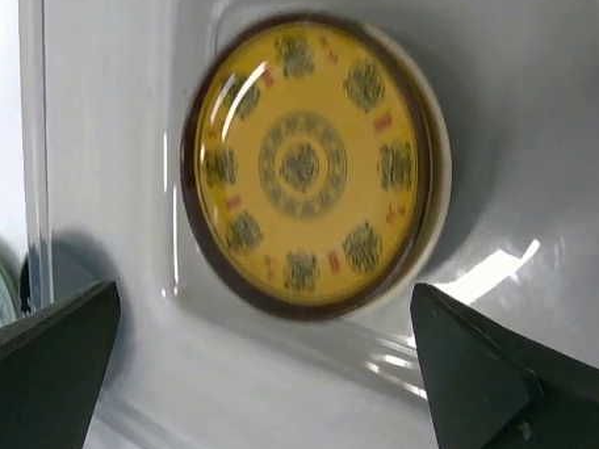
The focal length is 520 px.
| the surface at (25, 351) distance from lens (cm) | 9.6 |
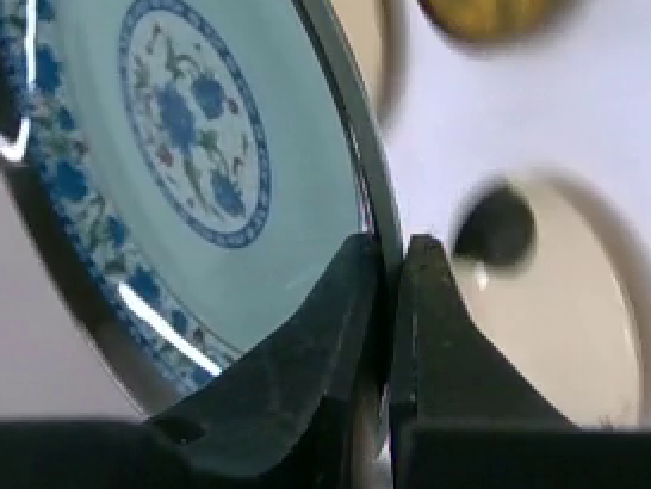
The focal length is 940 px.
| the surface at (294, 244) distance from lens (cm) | 18.1 |
